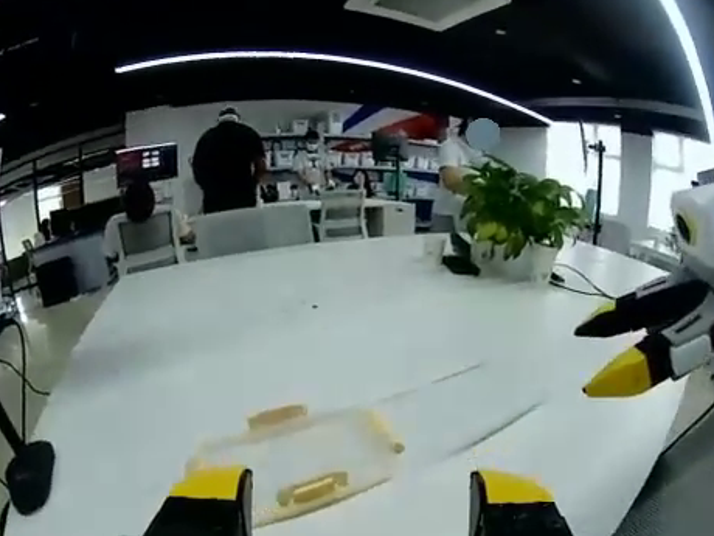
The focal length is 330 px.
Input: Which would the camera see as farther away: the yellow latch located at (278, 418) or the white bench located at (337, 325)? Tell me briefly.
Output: The white bench is further away.
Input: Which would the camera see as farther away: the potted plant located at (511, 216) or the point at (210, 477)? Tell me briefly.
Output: The potted plant located at (511, 216) is further away.
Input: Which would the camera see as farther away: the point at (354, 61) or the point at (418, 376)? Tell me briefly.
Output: The point at (354, 61) is further away.
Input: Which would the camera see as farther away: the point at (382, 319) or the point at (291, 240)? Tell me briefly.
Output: The point at (291, 240) is further away.
